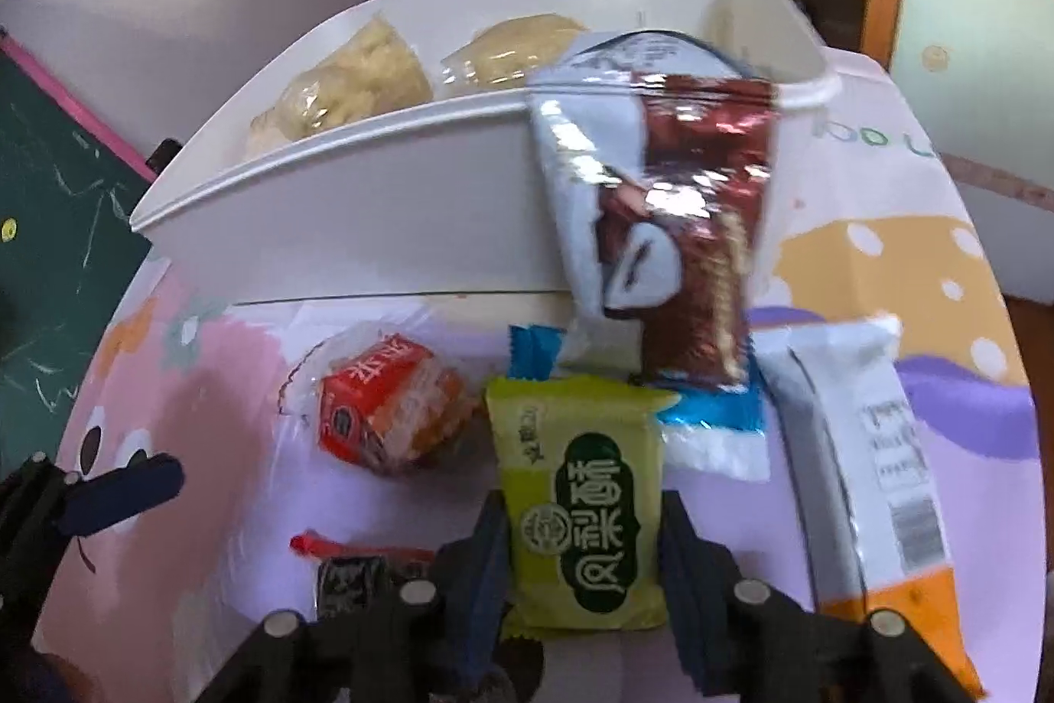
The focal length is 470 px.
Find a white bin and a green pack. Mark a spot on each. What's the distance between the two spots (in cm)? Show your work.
White bin: pixel (429, 199), depth ≈ 12.8 cm
Green pack: pixel (578, 444), depth ≈ 10.6 cm
Gap in the image plane ≈ 8.2 cm
Depth gap = 12.8 - 10.6 = 2.2 cm
Total distance = √(gap in the image plane² + depth gap²) = √(8.2² + 2.2²) = 8.5 cm
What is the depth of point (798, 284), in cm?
15.8
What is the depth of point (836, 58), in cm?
24.6
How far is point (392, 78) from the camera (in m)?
0.168
